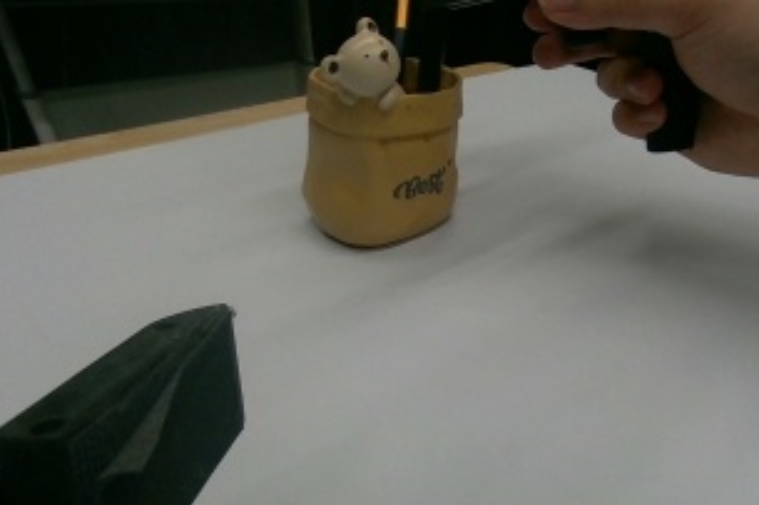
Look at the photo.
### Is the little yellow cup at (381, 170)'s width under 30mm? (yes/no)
no

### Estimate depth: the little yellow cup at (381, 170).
around 25.6cm

